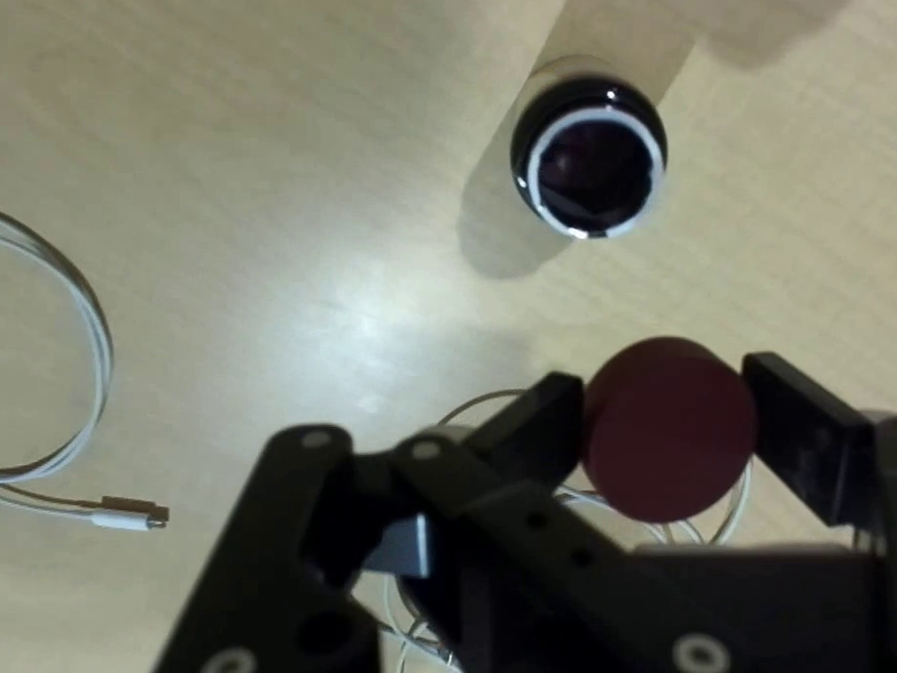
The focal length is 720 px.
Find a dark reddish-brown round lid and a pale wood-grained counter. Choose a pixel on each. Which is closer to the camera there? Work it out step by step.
Dark reddish-brown round lid: pixel (667, 431), depth: about 15.6 cm
Pale wood-grained counter: pixel (289, 155), depth: about 28.0 cm
Depths: 15.6 < 28.0
Closer: dark reddish-brown round lid
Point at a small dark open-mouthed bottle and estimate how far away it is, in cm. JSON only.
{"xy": [590, 159], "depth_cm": 19.6}
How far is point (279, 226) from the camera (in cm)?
29.2
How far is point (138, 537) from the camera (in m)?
0.361
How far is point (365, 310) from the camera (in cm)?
30.8
